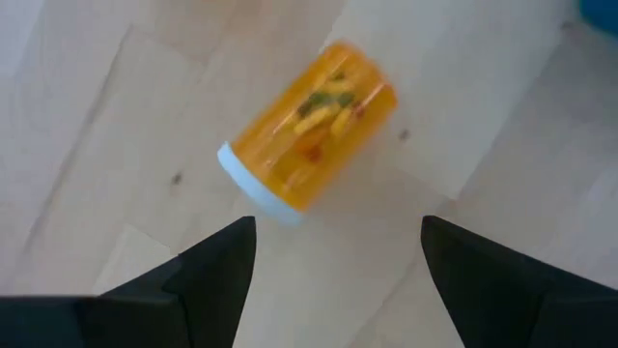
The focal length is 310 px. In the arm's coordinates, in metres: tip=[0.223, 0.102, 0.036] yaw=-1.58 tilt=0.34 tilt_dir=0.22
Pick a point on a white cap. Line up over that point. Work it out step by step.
White cap: pixel (275, 207)
Where the gripper would land: (339, 213)
Offset right in the image ≈ -0.025 m
Offset up in the image ≈ 0.008 m
Image right, in the arm's axes = (cos(yaw), sin(yaw)) = (cos(-1.58), sin(-1.58)) = (-0.009, -1.000)
Image up, in the arm's axes = (-sin(yaw), cos(yaw)) = (1.000, -0.009)
Move = offset right * image right + offset up * image up = -0.025 * (-0.009, -1.000) + 0.008 * (1.000, -0.009) = (0.008, 0.025) m
New position = tip + move = (0.223, 0.102) + (0.008, 0.025) = (0.231, 0.127) m
Distance to move = sqrt(0.008^2 + 0.025^2) = 0.026 m
Lined up already (within 0.02 m)? 0.026 >= 0.02, so no
